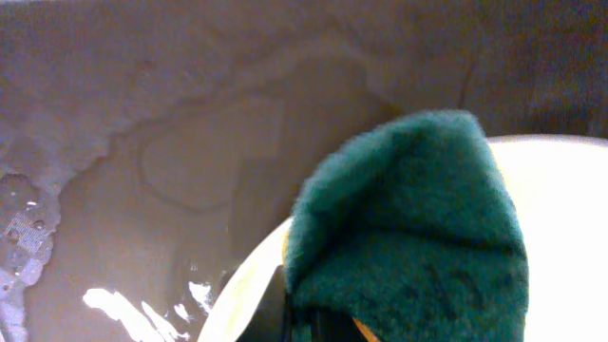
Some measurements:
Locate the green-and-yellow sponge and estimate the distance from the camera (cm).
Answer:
column 408, row 237, 9.6 cm
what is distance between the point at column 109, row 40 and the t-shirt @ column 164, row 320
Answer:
I don't see any t-shirt in this image.
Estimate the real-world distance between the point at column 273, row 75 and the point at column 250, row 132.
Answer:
That's roughly 1.9 cm.
